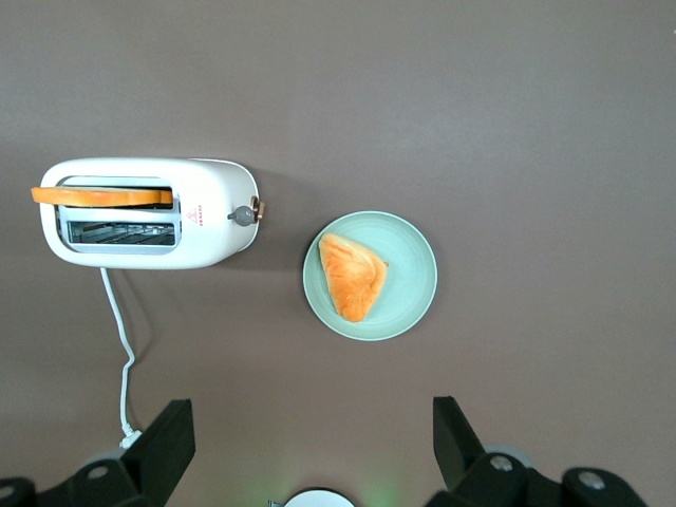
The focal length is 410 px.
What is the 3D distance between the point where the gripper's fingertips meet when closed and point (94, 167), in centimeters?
44.2

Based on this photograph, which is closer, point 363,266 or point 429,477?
point 363,266

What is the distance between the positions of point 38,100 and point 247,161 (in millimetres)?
331

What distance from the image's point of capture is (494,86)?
1.904 feet

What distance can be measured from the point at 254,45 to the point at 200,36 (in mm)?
80

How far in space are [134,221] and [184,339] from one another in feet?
0.856

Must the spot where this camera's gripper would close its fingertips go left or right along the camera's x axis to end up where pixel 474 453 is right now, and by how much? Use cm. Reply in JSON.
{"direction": "right", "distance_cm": 4.3}

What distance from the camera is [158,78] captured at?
598 mm

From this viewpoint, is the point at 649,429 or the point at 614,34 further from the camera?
the point at 649,429

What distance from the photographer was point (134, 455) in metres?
0.105

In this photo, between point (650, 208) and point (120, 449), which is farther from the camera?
point (120, 449)

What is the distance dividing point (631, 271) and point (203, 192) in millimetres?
628

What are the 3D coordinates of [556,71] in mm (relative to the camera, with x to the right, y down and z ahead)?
(304, -261, 574)

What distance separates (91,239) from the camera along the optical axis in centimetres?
50.7

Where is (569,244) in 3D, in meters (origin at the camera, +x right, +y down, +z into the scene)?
(0.345, -0.016, 0.614)

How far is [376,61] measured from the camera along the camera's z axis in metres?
0.581

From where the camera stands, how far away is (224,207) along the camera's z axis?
47.7 cm

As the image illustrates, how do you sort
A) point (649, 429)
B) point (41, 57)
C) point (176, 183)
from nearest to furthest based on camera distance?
point (176, 183) → point (41, 57) → point (649, 429)

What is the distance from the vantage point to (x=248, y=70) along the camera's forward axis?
23.25 inches

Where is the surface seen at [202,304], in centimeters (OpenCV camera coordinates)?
(-22.7, 8.1, 65.6)

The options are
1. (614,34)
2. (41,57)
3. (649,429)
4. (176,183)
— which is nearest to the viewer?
(176,183)

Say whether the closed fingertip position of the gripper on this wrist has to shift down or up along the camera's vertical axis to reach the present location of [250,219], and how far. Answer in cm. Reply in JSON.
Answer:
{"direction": "up", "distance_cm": 9.6}

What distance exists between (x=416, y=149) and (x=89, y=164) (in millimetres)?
426

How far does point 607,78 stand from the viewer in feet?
1.878

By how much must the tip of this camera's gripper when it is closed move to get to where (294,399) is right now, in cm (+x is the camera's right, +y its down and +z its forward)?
(-7.1, 18.9, 52.3)

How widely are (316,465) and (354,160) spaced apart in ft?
1.694

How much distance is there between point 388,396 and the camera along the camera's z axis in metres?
0.670
